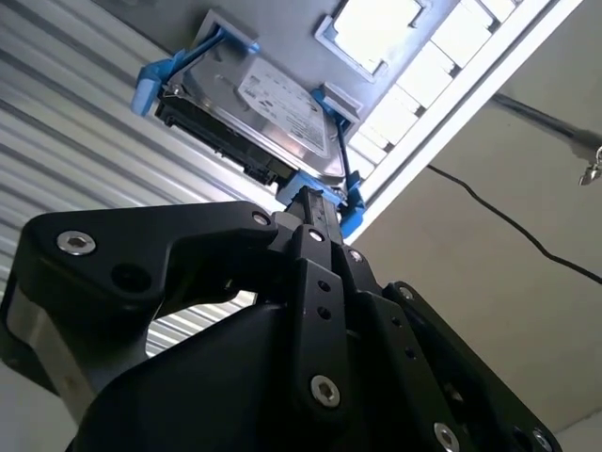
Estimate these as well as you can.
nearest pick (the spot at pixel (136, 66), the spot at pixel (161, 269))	The spot at pixel (161, 269)
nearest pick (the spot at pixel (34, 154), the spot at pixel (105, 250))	The spot at pixel (105, 250)
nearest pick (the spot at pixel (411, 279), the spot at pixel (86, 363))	The spot at pixel (86, 363)
